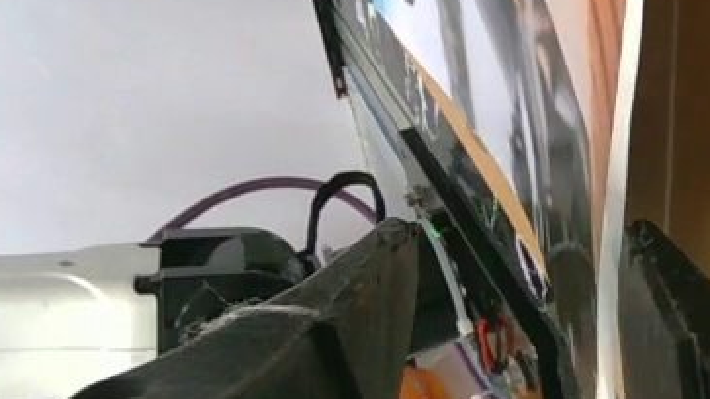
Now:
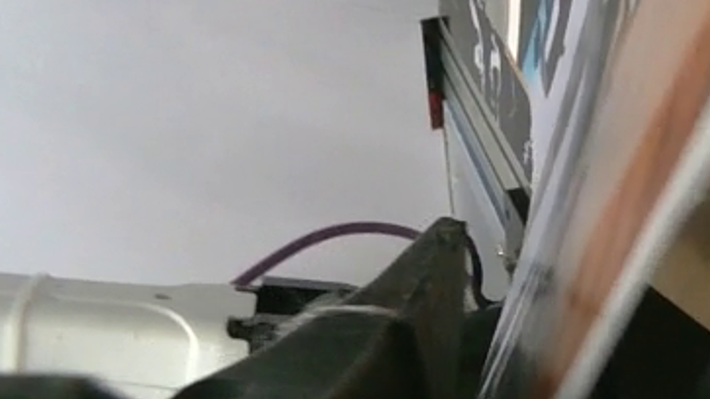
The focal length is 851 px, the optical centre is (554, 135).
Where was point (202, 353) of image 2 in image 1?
[111, 311]
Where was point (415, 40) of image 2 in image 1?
[307, 12]
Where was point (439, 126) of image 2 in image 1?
[343, 93]
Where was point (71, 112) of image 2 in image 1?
out of view
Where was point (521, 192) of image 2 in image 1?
[411, 130]
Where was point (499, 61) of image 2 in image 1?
[374, 9]
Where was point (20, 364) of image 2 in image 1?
out of view
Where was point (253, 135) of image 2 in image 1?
[161, 122]
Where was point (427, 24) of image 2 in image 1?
out of view
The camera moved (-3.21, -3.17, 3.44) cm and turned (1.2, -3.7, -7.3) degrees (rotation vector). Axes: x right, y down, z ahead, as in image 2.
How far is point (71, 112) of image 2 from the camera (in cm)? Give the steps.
Match in image 1: out of view, so can't triangulate
Estimated depth ≈ 57.4 cm
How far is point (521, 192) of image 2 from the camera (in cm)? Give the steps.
Match in image 1: (411, 130)
Lens distortion: small
With the camera's turn undone = (411, 130) rotated by (-1.2, 3.7, 7.3) degrees = (467, 133)
Disparity in y = 133 - 192 = -59 px
Pixels from centre = 133 - 135 = -2 px
Depth = (focal length * move down - pixels from centre * move ahead) / disparity = (851 * (-3.17) - (-2) * 3.44) / (-59) = (-2697.67 - (-6.88)) / (-59) = -2690.79 / (-59) = 45.6 cm
